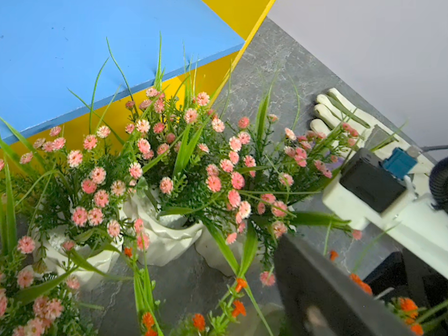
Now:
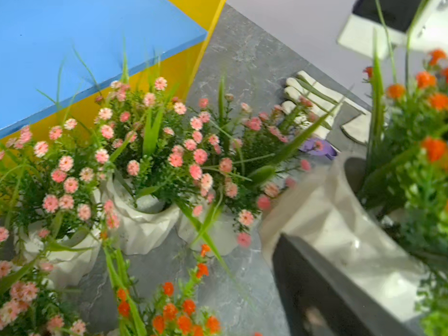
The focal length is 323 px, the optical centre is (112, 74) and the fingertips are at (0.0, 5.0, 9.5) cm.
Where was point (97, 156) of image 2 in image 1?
[131, 171]
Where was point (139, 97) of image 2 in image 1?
[176, 108]
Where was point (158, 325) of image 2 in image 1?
out of view
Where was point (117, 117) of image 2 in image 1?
[151, 128]
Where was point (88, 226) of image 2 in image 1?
[114, 240]
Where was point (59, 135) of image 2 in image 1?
[94, 145]
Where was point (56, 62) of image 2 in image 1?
[87, 62]
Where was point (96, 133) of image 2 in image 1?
[128, 144]
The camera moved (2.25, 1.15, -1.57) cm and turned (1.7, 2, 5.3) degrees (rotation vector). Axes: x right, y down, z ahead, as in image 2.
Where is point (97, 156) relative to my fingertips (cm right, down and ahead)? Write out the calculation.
Same point in image 1: (131, 171)
Lens distortion: small
With the camera's turn undone = (131, 171) rotated by (-1.7, -2, -5.3) degrees = (129, 180)
Shift in x = 129 - 97 = 32 px
Pixels from centre = 129 - 112 = 17 px
Depth = (focal length * move right - pixels from centre * move ahead) / shift = (323 * 2.25 - 17 * (-1.57)) / 32 = (726.75 - (-26.69)) / 32 = 753.44 / 32 = 23.5 cm
Right of the camera: about -1.1 cm
Down from the camera: about 5.6 cm
From the fingertips = (right, down, depth) - fingertips = (-1.1, 5.6, 23.5) - (0.0, 5.0, 9.5) = (-1.1, 0.6, 14.0) cm
Is that point where the fingertips would close? no
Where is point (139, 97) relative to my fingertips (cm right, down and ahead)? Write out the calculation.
Same point in image 1: (176, 108)
Lens distortion: small
With the camera's turn undone = (176, 108) rotated by (-1.7, -2, -5.3) degrees = (168, 112)
Shift in x = 168 - 139 = 29 px
Pixels from centre = 168 - 112 = 56 px
Depth = (focal length * move right - pixels from centre * move ahead) / shift = (323 * 2.25 - 56 * (-1.57)) / 29 = (726.75 - (-87.92)) / 29 = 814.67 / 29 = 28.1 cm
Right of the camera: about 2.3 cm
Down from the camera: about 1.8 cm
From the fingertips = (right, down, depth) - fingertips = (2.3, 1.8, 28.1) - (0.0, 5.0, 9.5) = (2.3, -3.2, 18.6) cm
Is that point where the fingertips would close? no
